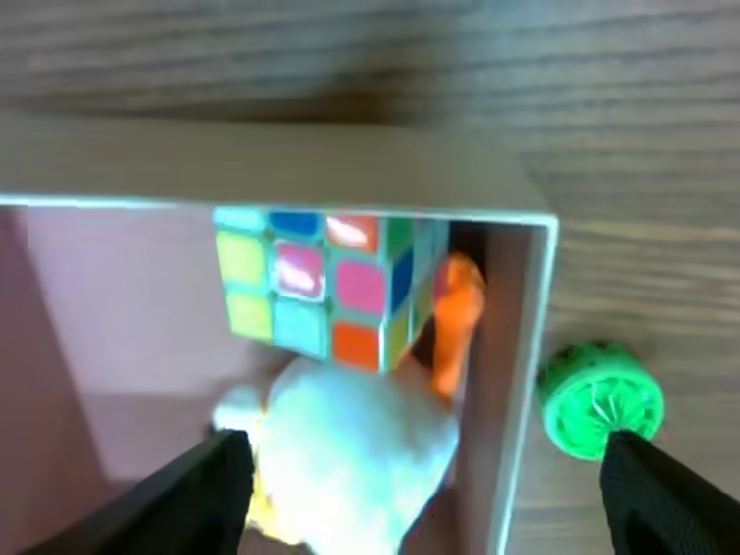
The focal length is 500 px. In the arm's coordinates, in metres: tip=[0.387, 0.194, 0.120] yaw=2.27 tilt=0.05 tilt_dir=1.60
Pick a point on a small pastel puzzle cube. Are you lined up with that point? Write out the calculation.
Small pastel puzzle cube: pixel (327, 272)
Spot straight below the gripper: (411, 295)
Error right in the image: about -0.024 m
Error up in the image: about 0.010 m
Image right, in the arm's axes = (cos(yaw), sin(yaw)) = (cos(2.27), sin(2.27)) = (-0.644, 0.765)
Image up, in the arm's axes = (-sin(yaw), cos(yaw)) = (-0.765, -0.644)
Move = error right * image right + error up * image up = -0.024 * (-0.644, 0.765) + 0.010 * (-0.765, -0.644) = (0.008, -0.025) m
Goal = tip + move = (0.387, 0.194) + (0.008, -0.025) = (0.395, 0.169) m
Distance to move = sqrt(0.008^2 + (-0.025)^2) = 0.026 m
Lined up (within 0.02 m)? 0.026 >= 0.02, so no
